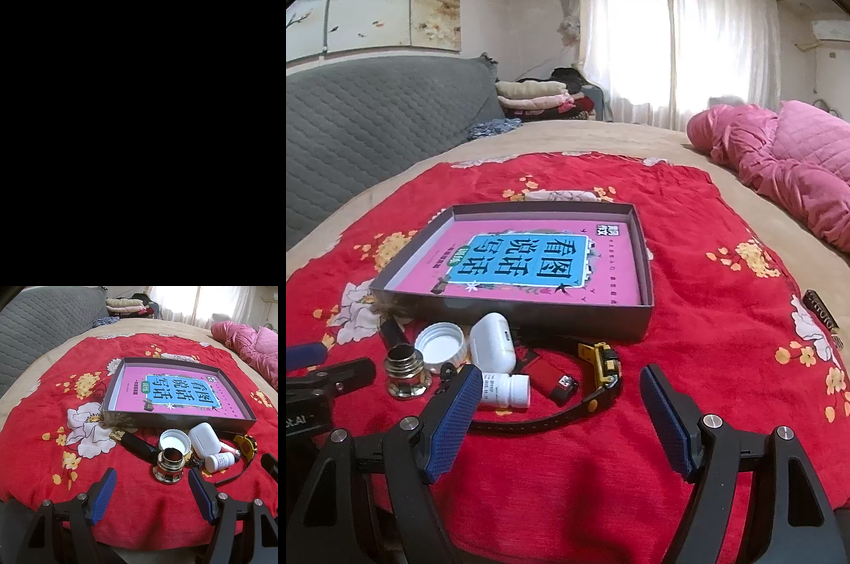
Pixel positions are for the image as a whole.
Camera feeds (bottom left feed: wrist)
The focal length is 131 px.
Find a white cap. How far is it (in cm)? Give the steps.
Pixel: (175, 441)
Edges: (160, 437), (191, 445)
Span in pixels = √((191 − 160)² + (445 − 437)²) = 32 px
True span ≈ 5.2 cm
Distance = focal length × true span / span in pixels = 131 × 5.2 / 32 = 21.3 cm
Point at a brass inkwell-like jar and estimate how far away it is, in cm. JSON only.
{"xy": [169, 466], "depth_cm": 15.5}
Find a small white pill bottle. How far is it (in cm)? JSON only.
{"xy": [219, 461], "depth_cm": 17.2}
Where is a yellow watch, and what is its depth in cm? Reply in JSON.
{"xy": [248, 446], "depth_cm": 20.0}
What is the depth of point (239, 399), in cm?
27.0
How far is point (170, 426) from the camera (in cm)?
22.3
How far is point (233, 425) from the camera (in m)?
0.223
